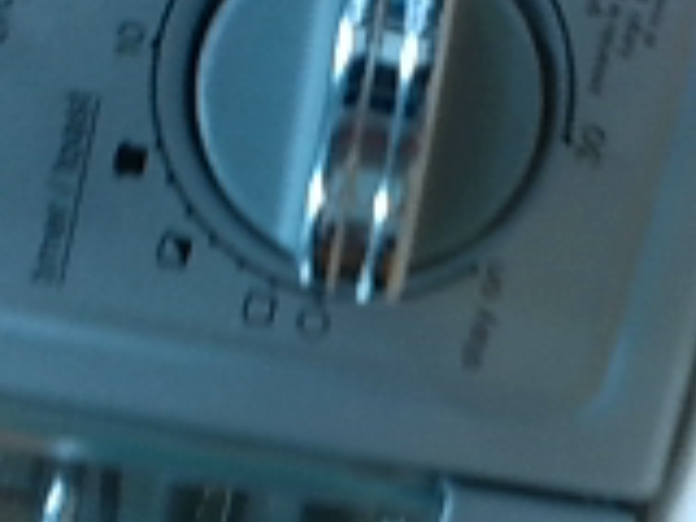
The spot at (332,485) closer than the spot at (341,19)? no
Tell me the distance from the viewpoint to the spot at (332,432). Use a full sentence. The z-distance from the camera to the spot at (332,432) is 146 millimetres.
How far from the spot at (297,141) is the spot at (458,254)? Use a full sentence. The direct distance between the spot at (458,254) and the spot at (297,141) works out to 23 millimetres.
